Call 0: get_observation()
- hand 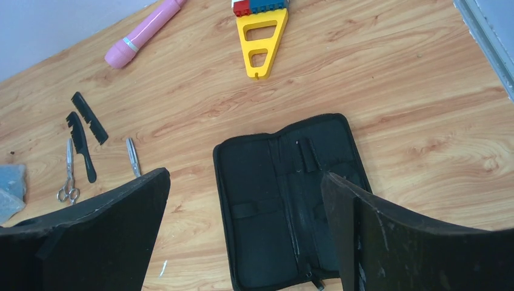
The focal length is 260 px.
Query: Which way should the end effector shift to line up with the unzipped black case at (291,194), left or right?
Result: My answer: right.
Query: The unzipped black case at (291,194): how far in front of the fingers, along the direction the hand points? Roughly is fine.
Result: Around 11 cm forward.
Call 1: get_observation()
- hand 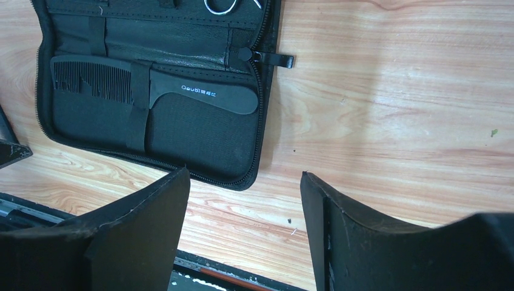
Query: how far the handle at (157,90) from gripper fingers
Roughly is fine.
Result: About 11 cm from the handle at (157,90).
